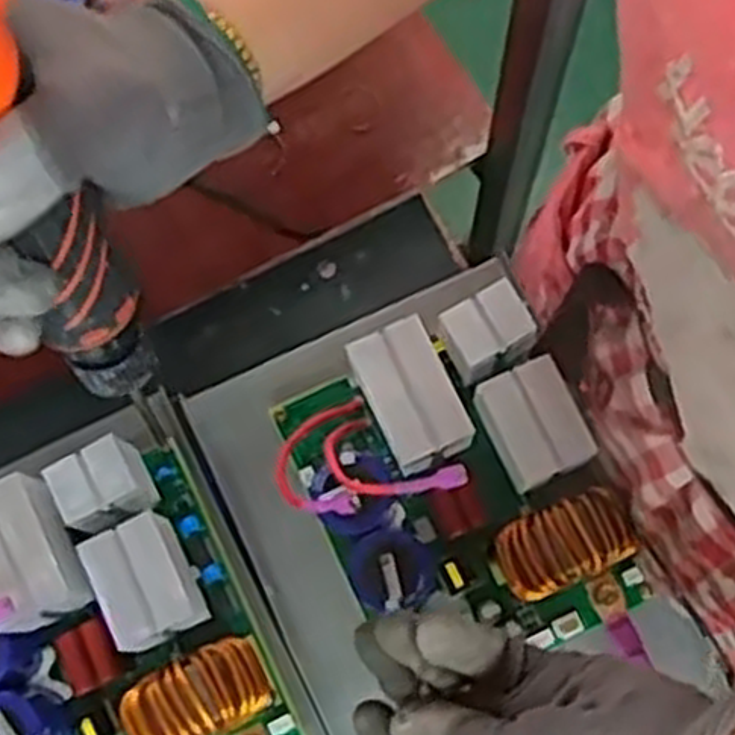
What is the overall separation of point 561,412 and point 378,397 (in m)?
0.074

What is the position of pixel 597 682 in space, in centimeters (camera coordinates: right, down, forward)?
(7.7, 10.5, 37.4)

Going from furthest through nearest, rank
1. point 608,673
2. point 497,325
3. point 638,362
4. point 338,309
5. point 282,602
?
1. point 338,309
2. point 282,602
3. point 497,325
4. point 638,362
5. point 608,673

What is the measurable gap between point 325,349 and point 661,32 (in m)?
0.306

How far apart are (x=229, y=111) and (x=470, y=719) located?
213mm

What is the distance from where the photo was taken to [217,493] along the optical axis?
1.709ft

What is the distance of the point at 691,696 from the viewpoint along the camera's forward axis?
0.353 m

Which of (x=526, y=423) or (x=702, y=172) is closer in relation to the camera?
(x=702, y=172)

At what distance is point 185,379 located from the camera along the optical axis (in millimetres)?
616

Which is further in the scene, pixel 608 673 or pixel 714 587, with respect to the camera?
pixel 714 587

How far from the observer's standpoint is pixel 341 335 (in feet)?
1.793

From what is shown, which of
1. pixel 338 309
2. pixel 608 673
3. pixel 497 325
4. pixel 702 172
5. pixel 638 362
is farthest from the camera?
pixel 338 309

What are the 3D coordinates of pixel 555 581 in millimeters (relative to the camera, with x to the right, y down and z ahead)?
(76, 87, 456)

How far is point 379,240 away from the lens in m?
0.637

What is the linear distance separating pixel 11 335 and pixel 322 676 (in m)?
0.235

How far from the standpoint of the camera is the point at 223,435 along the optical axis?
0.532 meters

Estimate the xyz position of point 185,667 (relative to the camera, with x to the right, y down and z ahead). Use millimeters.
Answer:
(-72, 119, 445)

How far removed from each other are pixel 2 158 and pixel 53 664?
0.289m

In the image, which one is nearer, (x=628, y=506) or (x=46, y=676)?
(x=628, y=506)

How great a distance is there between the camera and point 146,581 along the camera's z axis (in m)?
0.439

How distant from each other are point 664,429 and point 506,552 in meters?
0.097

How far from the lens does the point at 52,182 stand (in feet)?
0.938

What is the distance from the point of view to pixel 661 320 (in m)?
0.319
